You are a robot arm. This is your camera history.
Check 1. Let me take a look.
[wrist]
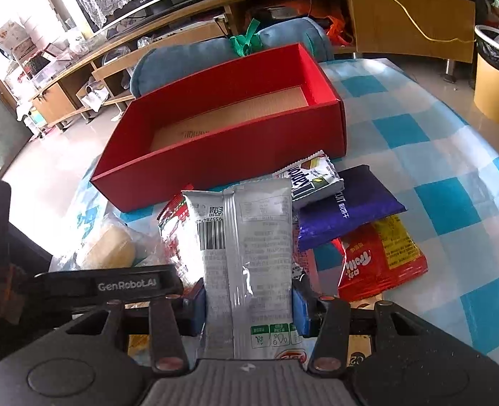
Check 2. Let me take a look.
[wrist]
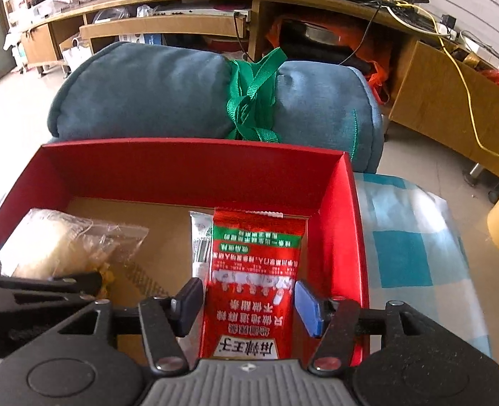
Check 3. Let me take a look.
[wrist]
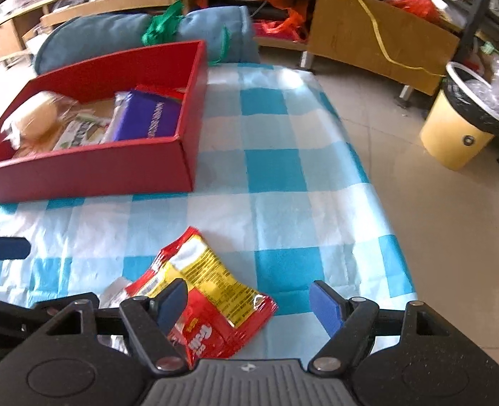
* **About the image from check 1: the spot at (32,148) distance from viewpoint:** 67 inches
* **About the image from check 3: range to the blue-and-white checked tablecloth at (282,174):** 10 inches
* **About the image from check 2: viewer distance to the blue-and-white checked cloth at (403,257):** 8 inches
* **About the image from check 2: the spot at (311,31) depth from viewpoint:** 24 inches
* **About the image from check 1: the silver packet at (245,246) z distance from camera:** 5 inches
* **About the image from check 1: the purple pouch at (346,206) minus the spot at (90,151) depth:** -36 inches
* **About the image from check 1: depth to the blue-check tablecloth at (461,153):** 9 inches
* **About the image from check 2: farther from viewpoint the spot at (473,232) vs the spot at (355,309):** the spot at (473,232)
